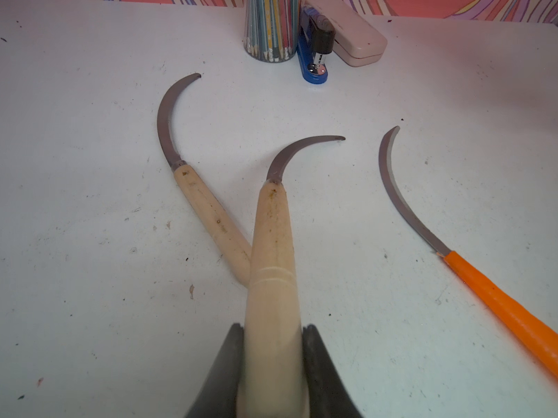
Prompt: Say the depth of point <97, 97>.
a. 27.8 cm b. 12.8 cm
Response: a

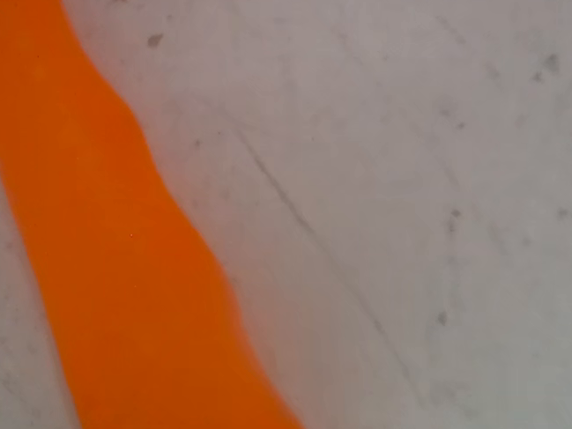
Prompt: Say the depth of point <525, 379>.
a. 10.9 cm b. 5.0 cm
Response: a

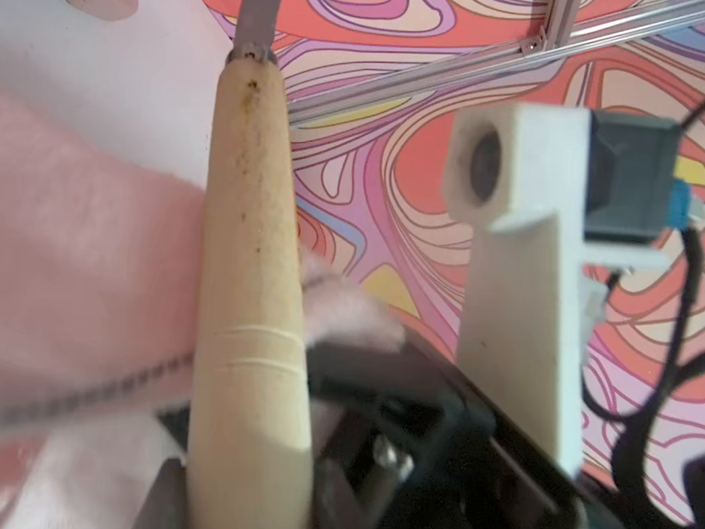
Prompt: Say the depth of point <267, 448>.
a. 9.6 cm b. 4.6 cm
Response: a

